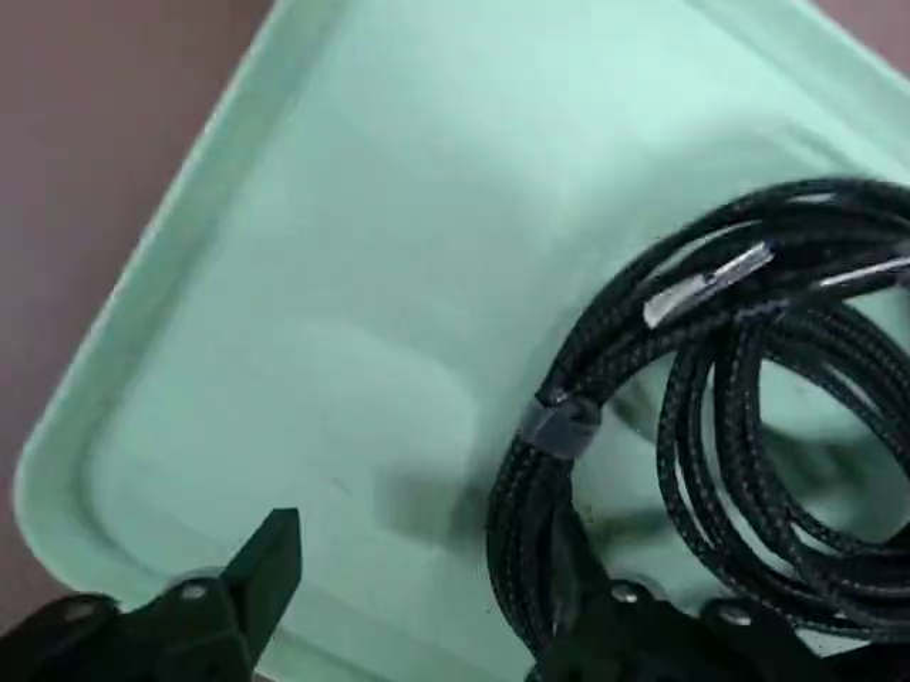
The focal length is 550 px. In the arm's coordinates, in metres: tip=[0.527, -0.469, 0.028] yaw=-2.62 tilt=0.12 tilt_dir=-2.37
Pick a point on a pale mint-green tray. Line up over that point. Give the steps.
Pale mint-green tray: at (313, 328)
Going straight down, the gripper lands at: (424, 496)
Error right in the picture ≈ -0.034 m
Error up in the picture ≈ 0.055 m
Picture right, in the arm's axes = (cos(yaw), sin(yaw)) = (cos(-2.62), sin(-2.62)) = (-0.867, -0.498)
Picture up, in the arm's axes = (-sin(yaw), cos(yaw)) = (0.498, -0.867)
Move = error right × picture right + error up × picture up = -0.034 × (-0.867, -0.498) + 0.055 × (0.498, -0.867) = (0.057, -0.031) m
Goal = tip + move = (0.527, -0.469) + (0.057, -0.031) = (0.584, -0.500) m
Distance to move = √(0.057² + (-0.031)²) = 0.065 m
Lined up to begin with (within 0.02 m)? 0.065 ≥ 0.02, so no
